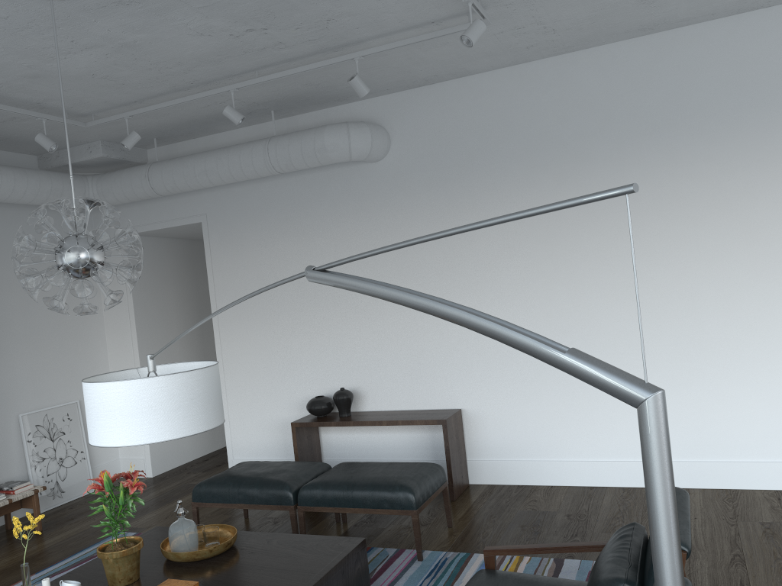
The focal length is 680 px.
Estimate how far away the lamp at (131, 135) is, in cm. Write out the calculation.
Edge pixels: (124, 117), (140, 139)
True size ≈ 20.4 cm
Apparent size = √((140 − 124)² + (139 − 117)²) = 27 px
Distance = focal length × true size / apparent size = 680 × 20.4 / 27 = 513.8 cm
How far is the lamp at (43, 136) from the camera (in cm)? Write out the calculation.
Edge pixels: (42, 120), (57, 149)
True size ≈ 23.8 cm
Apparent size = √((57 − 42)² + (149 − 120)²) = 33 px
Distance = focal length × true size / apparent size = 680 × 23.8 / 33 = 490.4 cm
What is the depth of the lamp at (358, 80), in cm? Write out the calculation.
Edge pixels: (355, 58), (368, 93)
True size ≈ 24.0 cm
Apparent size = √((368 − 355)² + (93 − 58)²) = 37 px
Distance = focal length × true size / apparent size = 680 × 24.0 / 37 = 441.1 cm
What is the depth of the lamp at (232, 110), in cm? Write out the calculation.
Edge pixels: (229, 90), (242, 121)
True size ≈ 23.5 cm
Apparent size = √((242 − 229)² + (121 − 90)²) = 34 px
Distance = focal length × true size / apparent size = 680 × 23.5 / 34 = 470.0 cm
